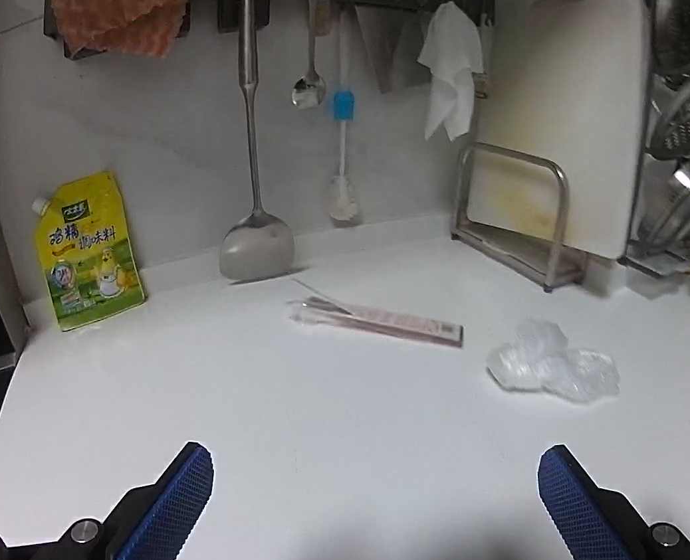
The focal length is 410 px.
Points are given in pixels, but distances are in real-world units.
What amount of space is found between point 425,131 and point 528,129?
15.4 centimetres

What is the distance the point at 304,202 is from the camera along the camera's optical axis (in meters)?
0.557

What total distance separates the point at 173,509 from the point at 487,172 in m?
0.594

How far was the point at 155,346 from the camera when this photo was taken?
0.398 meters

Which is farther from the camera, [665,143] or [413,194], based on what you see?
[413,194]

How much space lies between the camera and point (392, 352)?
0.378 metres

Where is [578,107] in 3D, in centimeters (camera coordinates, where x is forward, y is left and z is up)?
(41.4, -28.0, 22.4)

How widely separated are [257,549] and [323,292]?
32.7 cm

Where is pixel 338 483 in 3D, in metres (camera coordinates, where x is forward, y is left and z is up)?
(0.246, 0.006, -0.134)

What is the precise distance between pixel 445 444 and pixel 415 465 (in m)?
0.031

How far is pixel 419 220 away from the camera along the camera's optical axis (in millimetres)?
638

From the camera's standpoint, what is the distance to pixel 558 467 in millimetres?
90

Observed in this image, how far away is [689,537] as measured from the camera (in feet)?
0.526

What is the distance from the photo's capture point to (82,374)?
35.4cm

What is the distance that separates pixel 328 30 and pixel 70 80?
327 millimetres

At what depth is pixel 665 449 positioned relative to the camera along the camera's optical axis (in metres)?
0.237

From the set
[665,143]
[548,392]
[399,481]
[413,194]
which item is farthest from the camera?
[413,194]

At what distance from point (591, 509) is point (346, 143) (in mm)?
536

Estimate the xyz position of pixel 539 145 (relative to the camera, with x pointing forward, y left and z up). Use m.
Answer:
(0.477, -0.251, 0.187)

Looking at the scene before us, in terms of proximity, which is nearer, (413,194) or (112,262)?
(112,262)

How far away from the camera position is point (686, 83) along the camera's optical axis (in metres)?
0.291

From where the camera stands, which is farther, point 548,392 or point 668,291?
point 668,291

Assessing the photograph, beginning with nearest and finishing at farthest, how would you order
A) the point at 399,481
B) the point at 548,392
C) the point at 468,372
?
the point at 399,481 → the point at 548,392 → the point at 468,372
